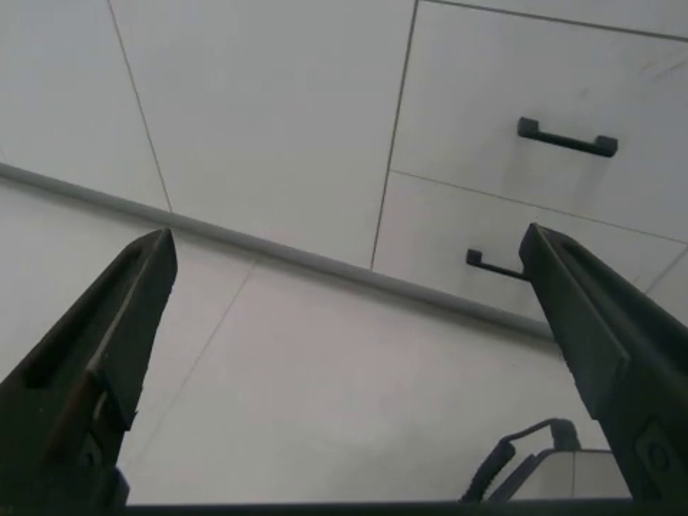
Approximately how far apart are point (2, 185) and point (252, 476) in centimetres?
83.1

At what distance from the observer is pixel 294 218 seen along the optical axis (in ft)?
2.435

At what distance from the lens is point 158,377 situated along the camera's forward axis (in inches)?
28.79

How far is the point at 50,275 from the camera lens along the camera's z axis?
2.769ft

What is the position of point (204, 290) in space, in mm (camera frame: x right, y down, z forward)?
(-254, 59, 841)

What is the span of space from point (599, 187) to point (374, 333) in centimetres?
42.3

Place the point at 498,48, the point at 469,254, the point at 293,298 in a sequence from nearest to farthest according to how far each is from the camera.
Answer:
the point at 498,48
the point at 469,254
the point at 293,298

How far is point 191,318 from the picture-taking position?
803 mm

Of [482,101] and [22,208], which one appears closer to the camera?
[482,101]

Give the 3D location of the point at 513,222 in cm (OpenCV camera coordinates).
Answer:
(21.9, -4.5, 62.7)

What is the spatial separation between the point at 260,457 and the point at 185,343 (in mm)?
229

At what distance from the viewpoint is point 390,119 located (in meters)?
0.564

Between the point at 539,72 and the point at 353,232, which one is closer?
the point at 539,72

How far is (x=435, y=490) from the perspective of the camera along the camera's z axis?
2.228 ft

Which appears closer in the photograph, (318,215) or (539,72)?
(539,72)

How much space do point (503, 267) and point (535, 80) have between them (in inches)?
11.11

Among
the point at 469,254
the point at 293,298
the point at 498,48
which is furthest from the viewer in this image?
the point at 293,298

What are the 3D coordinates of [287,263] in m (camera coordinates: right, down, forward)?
(-0.110, 0.011, 0.902)

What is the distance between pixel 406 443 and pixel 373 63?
1.751 feet

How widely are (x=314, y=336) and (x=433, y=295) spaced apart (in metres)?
0.224

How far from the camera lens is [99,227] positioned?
924 mm

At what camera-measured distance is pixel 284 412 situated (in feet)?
2.372

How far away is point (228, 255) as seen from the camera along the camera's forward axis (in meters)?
0.896
